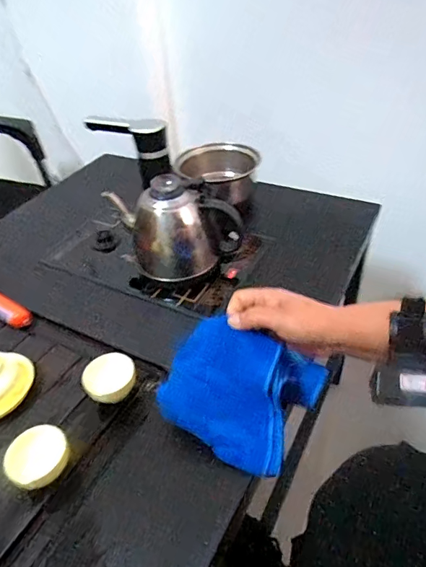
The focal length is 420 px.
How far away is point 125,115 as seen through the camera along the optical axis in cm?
123.5

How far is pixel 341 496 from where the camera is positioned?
1.439ft

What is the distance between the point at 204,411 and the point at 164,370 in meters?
0.127

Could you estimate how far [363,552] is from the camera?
41.8cm

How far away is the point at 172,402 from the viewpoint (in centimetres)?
44.4

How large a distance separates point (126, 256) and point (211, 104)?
0.502 meters

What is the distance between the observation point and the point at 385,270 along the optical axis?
1.024 metres

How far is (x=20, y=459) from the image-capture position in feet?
1.386

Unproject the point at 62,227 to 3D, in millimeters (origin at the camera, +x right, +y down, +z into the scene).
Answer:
(-303, -113, 843)

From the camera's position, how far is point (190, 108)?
106.9 centimetres

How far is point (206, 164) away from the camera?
0.856 metres

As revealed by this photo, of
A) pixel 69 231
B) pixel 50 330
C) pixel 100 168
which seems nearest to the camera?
pixel 50 330

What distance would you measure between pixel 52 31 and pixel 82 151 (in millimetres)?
323

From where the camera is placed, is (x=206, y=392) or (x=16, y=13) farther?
(x=16, y=13)

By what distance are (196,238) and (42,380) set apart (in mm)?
298

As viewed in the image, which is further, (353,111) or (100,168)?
(100,168)

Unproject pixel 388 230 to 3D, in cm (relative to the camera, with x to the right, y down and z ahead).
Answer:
(38.2, -11.6, 91.2)

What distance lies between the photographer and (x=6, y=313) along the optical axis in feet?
2.056

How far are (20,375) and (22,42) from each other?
1.040 metres

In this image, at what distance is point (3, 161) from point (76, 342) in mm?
925

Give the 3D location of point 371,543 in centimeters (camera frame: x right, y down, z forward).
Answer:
(15.9, 26.0, 41.9)

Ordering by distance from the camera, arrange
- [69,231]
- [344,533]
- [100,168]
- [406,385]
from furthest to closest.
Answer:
[100,168] → [69,231] → [344,533] → [406,385]

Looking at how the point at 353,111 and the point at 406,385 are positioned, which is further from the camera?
the point at 353,111
